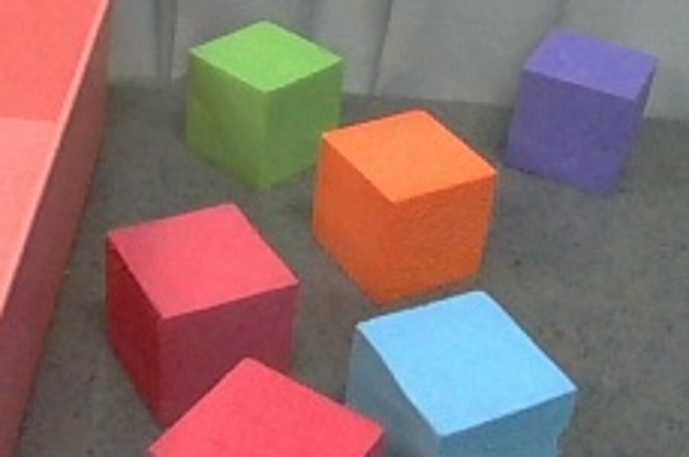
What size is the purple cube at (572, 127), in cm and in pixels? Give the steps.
Real size ≈ 8.0 cm
Edges: (558, 178), (598, 39)
Size in pixels = √((598 − 558)² + (178 − 39)²) = 145 px
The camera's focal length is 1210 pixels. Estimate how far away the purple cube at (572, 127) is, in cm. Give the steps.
Distance from the camera = focal length × real size ÷ size in pixels = 1210 × 8.0 ÷ 145 = 66.8 cm
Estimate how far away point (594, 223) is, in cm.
63.3
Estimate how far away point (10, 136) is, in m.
0.670
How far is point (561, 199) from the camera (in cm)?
64.8
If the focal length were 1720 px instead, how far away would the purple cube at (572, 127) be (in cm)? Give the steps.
Distance from the camera = focal length × real size ÷ size in pixels = 1720 × 8.0 ÷ 145 = 94.9 cm
